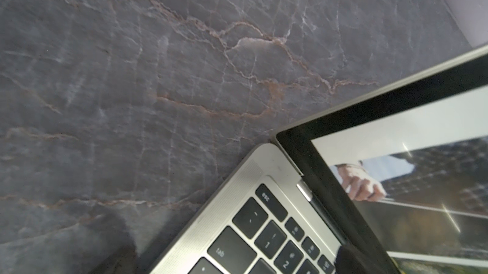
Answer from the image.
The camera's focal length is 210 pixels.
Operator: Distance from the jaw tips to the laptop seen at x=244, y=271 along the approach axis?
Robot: 0.007 m
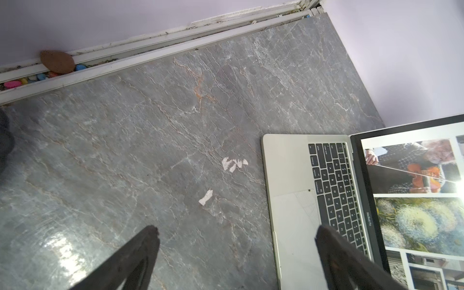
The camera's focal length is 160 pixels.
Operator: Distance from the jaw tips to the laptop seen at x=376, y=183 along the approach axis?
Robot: 0.175 m
